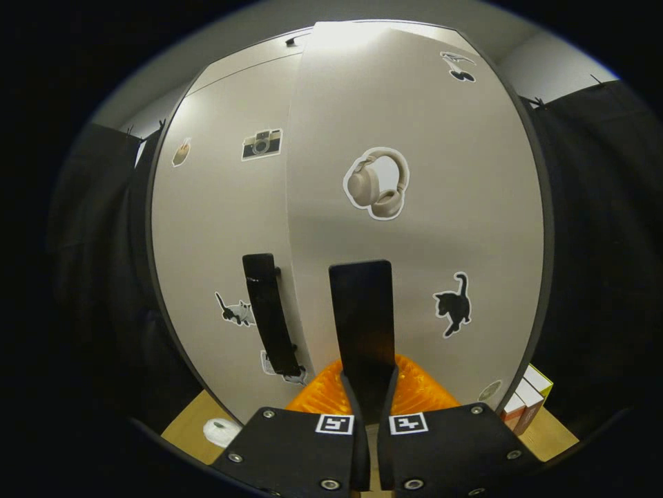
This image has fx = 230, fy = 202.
Could you estimate how far the spot at pixel (394, 398) is from the camera?
(A) 0.033 m (B) 0.050 m (C) 0.076 m (D) 0.021 m
C
The spot at pixel (350, 413) is how far from the camera?
(A) 0.066 m (B) 0.253 m (C) 0.130 m
A
Between the spot at pixel (380, 380) and the spot at pixel (420, 172), which is nearer the lens?
(A) the spot at pixel (420, 172) (B) the spot at pixel (380, 380)
B
How distant is the spot at pixel (443, 245) from the spot at pixel (380, 380)?
(A) 0.194 m (B) 0.783 m (C) 0.096 m (D) 0.389 m
C
